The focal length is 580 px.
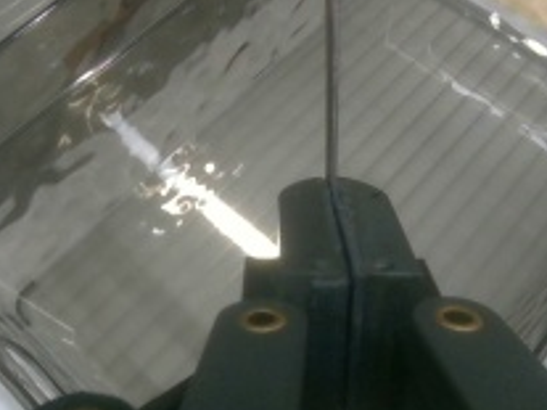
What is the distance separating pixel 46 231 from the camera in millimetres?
218

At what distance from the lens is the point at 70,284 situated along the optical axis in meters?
0.232

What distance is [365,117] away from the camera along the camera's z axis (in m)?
0.262

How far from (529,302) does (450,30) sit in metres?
0.137

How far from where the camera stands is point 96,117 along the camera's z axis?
19.8 cm

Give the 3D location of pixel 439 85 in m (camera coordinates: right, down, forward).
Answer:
(0.078, -0.056, 0.268)

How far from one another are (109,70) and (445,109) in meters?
0.153

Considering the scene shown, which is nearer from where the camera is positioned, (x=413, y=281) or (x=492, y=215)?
(x=413, y=281)

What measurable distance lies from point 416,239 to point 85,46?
15.1cm

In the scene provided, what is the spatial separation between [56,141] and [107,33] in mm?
54

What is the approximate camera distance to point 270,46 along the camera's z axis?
261mm

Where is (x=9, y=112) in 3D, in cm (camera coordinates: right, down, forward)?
(-9.5, -3.4, 20.7)

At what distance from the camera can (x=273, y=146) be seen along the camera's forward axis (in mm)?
256

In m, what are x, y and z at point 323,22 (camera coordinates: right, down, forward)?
(0.025, -0.091, 0.283)

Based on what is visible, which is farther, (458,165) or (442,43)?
(442,43)

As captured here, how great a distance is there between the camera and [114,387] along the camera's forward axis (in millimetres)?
216

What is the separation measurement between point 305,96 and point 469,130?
76 millimetres

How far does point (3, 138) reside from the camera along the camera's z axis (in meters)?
0.172

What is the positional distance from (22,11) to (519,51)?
9.81 inches

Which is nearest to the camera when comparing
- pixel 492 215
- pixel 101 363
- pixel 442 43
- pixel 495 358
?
pixel 495 358

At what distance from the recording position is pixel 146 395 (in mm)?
215

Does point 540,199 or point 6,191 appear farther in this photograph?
point 540,199

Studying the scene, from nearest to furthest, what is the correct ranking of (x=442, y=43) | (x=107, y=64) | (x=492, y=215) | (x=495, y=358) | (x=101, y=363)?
(x=495, y=358) < (x=107, y=64) < (x=101, y=363) < (x=492, y=215) < (x=442, y=43)
